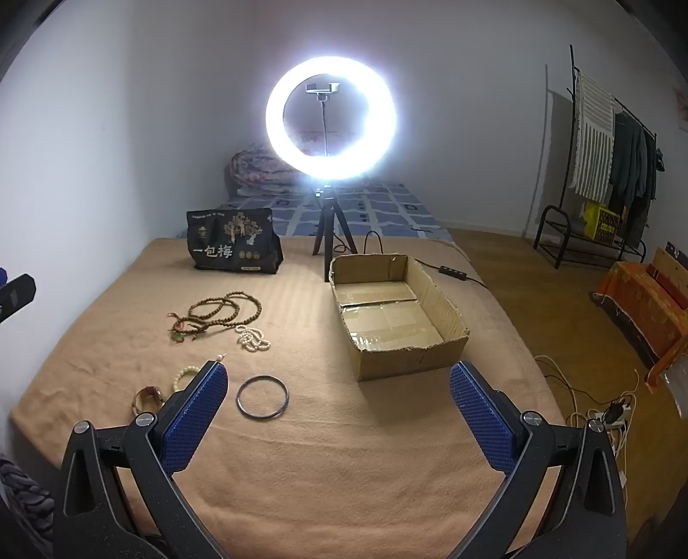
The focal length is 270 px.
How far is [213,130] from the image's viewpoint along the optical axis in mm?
1006

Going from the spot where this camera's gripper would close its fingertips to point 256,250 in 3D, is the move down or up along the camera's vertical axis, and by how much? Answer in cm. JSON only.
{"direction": "up", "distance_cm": 11.6}

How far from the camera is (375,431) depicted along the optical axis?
0.933ft

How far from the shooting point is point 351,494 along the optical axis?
216 millimetres

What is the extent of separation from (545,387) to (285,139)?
67.9 cm

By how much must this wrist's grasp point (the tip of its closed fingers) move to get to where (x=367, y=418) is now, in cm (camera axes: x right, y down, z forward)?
(3.4, 12.9, 17.1)

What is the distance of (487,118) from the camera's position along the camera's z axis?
1.377 m

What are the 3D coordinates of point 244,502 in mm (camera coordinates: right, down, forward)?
(-101, 231, 198)

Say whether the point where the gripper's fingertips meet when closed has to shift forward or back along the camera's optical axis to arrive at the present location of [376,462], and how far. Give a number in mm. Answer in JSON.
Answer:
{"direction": "forward", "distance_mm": 119}

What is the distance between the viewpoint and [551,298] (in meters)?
1.097

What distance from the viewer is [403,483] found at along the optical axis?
0.735 ft

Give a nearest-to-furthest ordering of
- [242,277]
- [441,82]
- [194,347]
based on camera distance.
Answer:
[194,347] → [242,277] → [441,82]

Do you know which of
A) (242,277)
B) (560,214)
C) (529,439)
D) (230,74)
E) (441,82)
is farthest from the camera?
(560,214)

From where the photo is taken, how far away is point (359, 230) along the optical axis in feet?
2.821

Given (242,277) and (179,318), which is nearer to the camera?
(179,318)

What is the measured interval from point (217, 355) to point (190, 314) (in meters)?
0.134

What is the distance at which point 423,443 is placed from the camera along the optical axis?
0.872 ft

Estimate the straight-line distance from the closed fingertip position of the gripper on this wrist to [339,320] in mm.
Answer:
332

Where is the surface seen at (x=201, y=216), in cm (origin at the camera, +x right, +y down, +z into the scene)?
(-33.0, -16.7, 55.8)

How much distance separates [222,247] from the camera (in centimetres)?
58.1

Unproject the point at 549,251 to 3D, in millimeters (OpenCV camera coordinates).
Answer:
(1643, -270, 1569)

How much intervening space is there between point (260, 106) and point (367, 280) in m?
1.500

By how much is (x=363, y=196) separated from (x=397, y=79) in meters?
0.940

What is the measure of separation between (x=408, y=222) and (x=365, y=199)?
14.29 inches

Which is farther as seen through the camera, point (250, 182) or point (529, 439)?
point (250, 182)

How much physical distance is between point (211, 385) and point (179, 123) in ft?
3.578

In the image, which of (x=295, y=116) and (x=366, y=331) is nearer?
(x=366, y=331)
